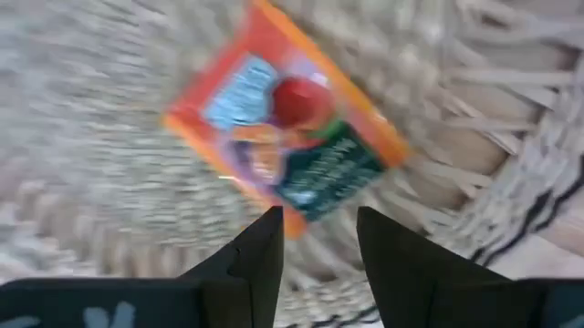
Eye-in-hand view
**Question:** is the point at (222, 237) more distant from the lens than the point at (316, 151)
Answer in JSON.
**Answer:** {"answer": true}

**Question:** Of the point at (153, 260) and the point at (377, 87), which is a longer way from the camera? Answer in JSON.
**Answer:** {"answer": "point at (153, 260)"}

**Question:** Tell me the distance between the camera and the point at (119, 240). Report lengths in mm. Roughly is fine. Answer in JSON.
**Answer:** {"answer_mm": 156}

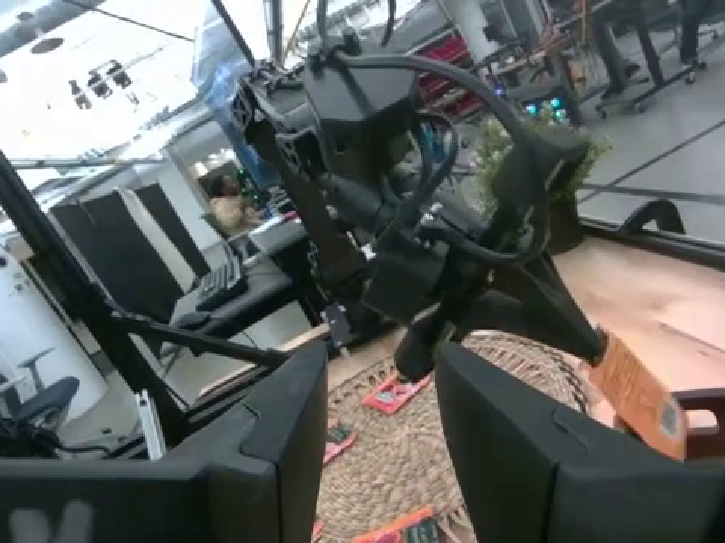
**Question:** is the point at (680, 199) more distant from the lens than the point at (103, 44)
Answer in JSON.
**Answer:** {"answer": false}

**Question:** Of the point at (364, 50) and the point at (597, 86), which is a longer way from the camera? Answer in JSON.
**Answer:** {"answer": "point at (597, 86)"}

**Question:** Tell me the distance between the camera and the point at (337, 195). Report lengths in mm. Roughly is fine. Answer in JSON.
**Answer:** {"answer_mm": 339}

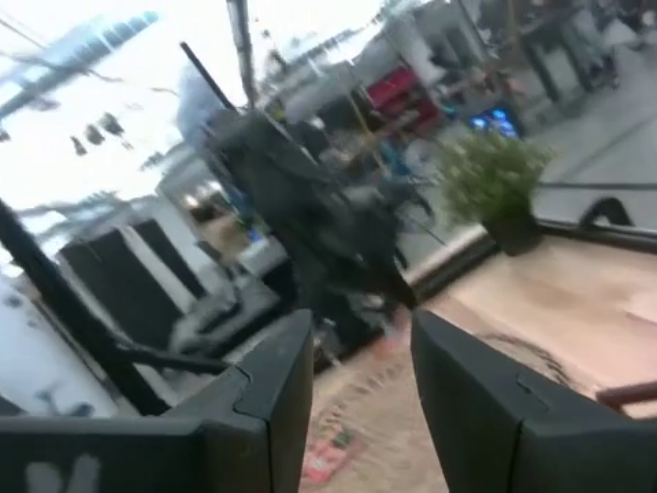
**Question:** Of the point at (377, 432) and the point at (86, 144), which is a longer way from the camera? Answer in JSON.
**Answer:** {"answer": "point at (86, 144)"}

**Question:** Tell me the distance between the camera and the point at (70, 70). Report lengths in mm. Roughly is fine. Answer in JSON.
**Answer:** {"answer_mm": 3787}

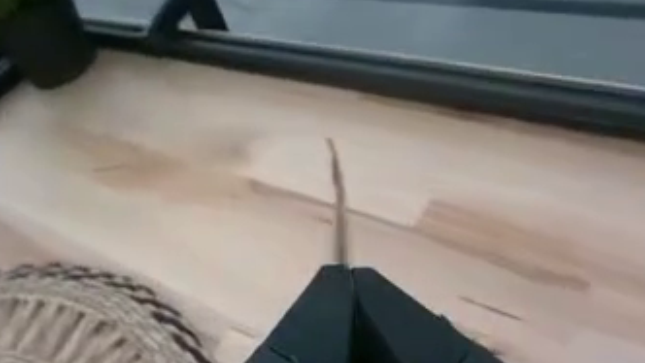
**Question:** Of the point at (496, 294) and the point at (14, 276), which is a longer way from the camera? Answer in JSON.
**Answer:** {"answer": "point at (14, 276)"}

**Question:** Tell me the distance between the camera and the point at (239, 6). Report lengths in mm. Roughly is fine. Answer in JSON.
**Answer:** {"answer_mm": 2508}

